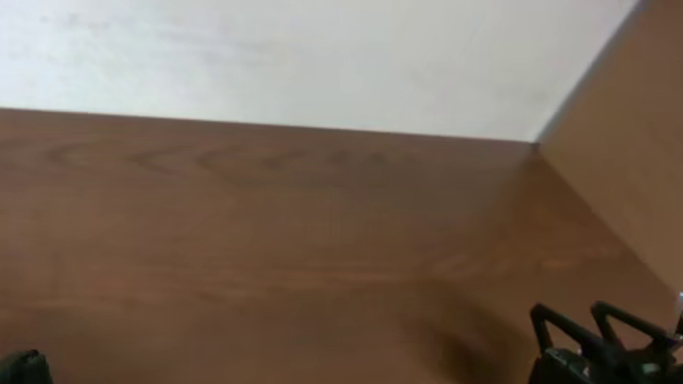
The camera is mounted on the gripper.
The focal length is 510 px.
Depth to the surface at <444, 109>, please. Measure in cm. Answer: 103.1 cm
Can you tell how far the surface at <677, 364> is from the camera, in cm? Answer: 47.7 cm
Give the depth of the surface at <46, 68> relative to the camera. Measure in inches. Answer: 26.1 in
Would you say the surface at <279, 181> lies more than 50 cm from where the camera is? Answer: Yes
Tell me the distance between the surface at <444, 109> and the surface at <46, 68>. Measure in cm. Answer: 70.7 cm
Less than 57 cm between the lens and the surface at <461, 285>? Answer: No
